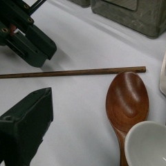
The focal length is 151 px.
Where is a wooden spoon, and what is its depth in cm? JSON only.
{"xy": [127, 100], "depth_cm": 14.1}
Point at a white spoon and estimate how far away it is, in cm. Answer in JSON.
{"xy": [165, 146], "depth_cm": 10.7}
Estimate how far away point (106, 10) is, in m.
0.255
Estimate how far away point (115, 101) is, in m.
0.144
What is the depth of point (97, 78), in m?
0.182
